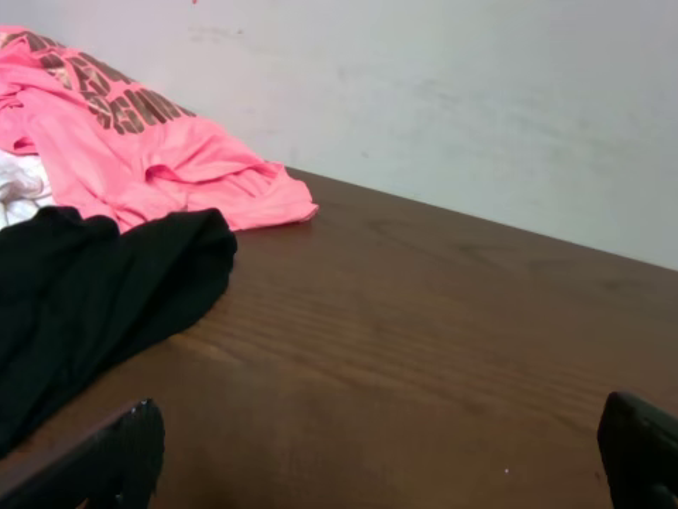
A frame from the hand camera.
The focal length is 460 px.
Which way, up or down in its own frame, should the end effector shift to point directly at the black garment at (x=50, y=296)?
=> down
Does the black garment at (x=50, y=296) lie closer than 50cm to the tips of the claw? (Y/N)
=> Y
